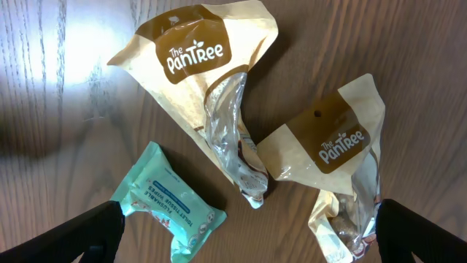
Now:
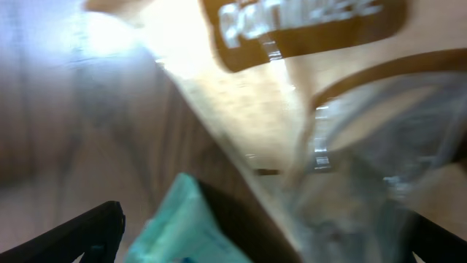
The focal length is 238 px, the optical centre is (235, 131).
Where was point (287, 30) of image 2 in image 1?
[192, 64]
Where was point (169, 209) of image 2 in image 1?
[145, 159]
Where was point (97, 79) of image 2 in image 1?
[104, 89]
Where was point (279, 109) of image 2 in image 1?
[194, 96]
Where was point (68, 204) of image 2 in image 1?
[79, 168]
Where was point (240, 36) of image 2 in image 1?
[175, 68]
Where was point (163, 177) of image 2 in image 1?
[141, 145]
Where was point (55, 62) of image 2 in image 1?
[81, 80]
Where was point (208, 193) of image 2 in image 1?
[166, 153]
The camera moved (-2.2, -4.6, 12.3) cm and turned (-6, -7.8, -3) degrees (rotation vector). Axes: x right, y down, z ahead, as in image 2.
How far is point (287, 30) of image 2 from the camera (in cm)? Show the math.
Match in image 1: (192, 64)
Lens distortion: small
Without the rotation = (192, 64) rotated by (6, 7.8, 3) degrees = (228, 36)
Parallax in x = 228 - 287 = -59 px
Pixels from centre = 228 - 235 = -7 px
Depth = (focal length * move right - pixels from centre * move ahead) / parallax = (238 * (-2.2) - (-7) * 12.3) / (-59) = (-523.6 - (-86.1)) / (-59) = -437.5 / (-59) = 7.4 cm
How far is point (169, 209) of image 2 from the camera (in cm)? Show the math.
Match in image 1: (145, 159)
Lens distortion: small
Without the rotation = (145, 159) rotated by (6, 7.8, 3) degrees = (180, 130)
Parallax in y = 130 - 209 = -79 px
Pixels from centre = 130 - 131 = -1 px
Depth = (focal length * move down - pixels from centre * move ahead) / parallax = (238 * (-4.6) - (-1) * 12.3) / (-79) = (-1094.8 - (-12.3)) / (-79) = -1082.5 / (-79) = 13.7 cm
